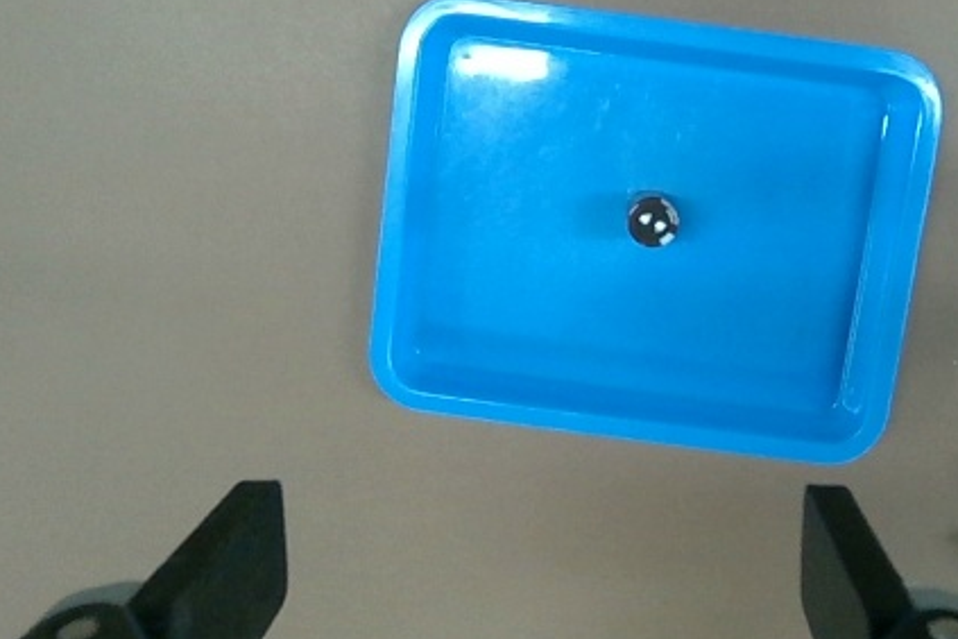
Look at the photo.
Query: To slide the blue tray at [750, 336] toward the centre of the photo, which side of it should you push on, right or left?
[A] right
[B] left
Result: [A]
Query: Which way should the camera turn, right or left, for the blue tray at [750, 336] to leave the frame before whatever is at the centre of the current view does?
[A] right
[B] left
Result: [B]
